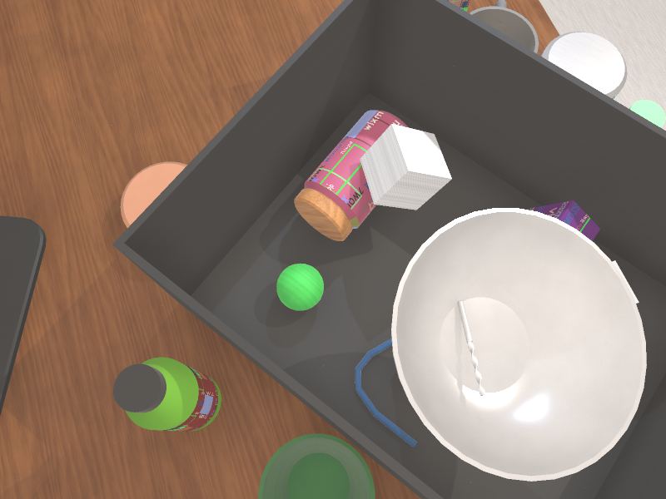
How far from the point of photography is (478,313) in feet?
1.352

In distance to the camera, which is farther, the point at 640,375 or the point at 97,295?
the point at 97,295

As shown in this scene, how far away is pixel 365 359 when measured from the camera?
1.647ft

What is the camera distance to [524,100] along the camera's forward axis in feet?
1.489

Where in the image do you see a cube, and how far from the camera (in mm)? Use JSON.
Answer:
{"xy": [405, 168], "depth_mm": 443}

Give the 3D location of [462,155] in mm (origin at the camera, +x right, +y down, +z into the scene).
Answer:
(133, -97, 574)

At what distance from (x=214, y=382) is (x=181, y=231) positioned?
150 mm

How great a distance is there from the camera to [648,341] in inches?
20.26

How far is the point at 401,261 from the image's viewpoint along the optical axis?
0.537m

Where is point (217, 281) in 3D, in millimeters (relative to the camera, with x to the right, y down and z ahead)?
(-110, 30, 530)

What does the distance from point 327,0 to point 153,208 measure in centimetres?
38.8

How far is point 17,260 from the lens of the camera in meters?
0.528

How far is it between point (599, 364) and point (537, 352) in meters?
0.042

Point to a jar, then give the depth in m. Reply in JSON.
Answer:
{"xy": [343, 180], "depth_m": 0.493}

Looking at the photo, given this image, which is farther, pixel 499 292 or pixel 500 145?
pixel 500 145

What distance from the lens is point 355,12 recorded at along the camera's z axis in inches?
17.55

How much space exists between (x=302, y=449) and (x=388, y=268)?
18.4 cm

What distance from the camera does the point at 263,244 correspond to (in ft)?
1.778

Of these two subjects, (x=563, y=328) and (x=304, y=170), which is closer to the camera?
(x=563, y=328)

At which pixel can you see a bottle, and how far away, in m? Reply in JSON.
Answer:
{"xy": [167, 395], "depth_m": 0.371}
